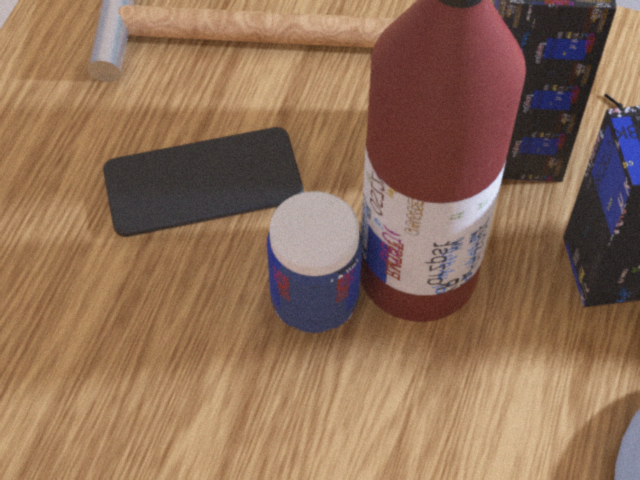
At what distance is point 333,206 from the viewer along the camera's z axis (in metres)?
0.79

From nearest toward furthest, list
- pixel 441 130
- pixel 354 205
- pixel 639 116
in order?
pixel 441 130 → pixel 639 116 → pixel 354 205

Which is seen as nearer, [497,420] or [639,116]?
[639,116]

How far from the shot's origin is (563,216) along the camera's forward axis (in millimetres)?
899

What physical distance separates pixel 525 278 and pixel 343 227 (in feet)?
0.55

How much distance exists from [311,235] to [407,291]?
8.6cm

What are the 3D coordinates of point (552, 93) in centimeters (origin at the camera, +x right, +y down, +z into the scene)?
(16.1, -10.2, 82.5)

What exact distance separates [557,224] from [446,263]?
0.491 ft

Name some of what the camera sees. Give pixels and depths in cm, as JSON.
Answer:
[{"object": "hammer", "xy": [219, 27], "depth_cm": 96.9}, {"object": "jar", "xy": [314, 261], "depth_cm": 76.7}]

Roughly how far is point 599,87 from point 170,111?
34.7cm

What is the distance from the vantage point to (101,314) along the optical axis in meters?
0.85

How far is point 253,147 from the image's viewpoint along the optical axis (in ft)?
3.03

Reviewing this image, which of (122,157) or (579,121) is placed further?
(122,157)

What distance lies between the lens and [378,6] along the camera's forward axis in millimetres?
1010

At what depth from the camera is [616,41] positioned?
3.248 feet

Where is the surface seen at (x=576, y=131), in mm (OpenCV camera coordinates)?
(185, -78, 859)

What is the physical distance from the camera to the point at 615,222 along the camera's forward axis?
76.4cm

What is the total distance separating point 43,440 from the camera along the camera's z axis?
805 mm
